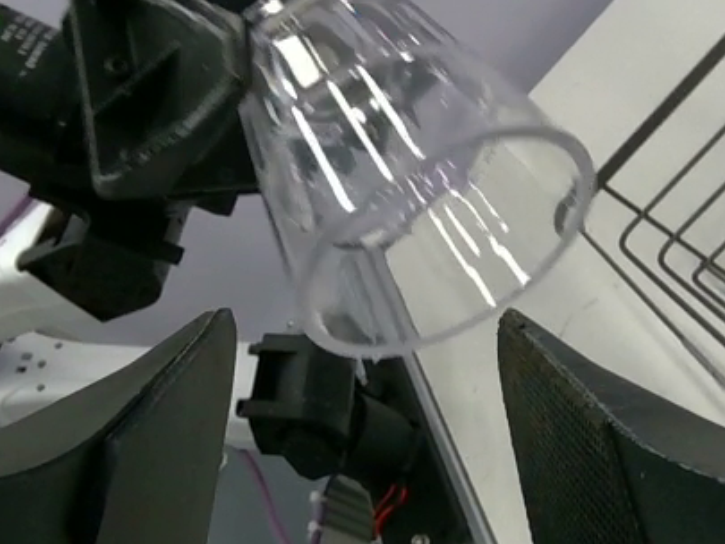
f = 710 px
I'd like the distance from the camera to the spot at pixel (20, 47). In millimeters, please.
Depth: 297 mm.
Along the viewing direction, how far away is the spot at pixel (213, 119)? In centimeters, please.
Somewhere near 17.0 cm.
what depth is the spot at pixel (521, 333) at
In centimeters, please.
It's about 14.1 cm away.
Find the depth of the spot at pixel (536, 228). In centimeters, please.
About 13.4 cm from the camera.
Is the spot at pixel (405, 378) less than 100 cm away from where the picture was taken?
Yes.
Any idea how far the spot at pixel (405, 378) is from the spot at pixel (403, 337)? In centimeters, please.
46.2 cm or so.
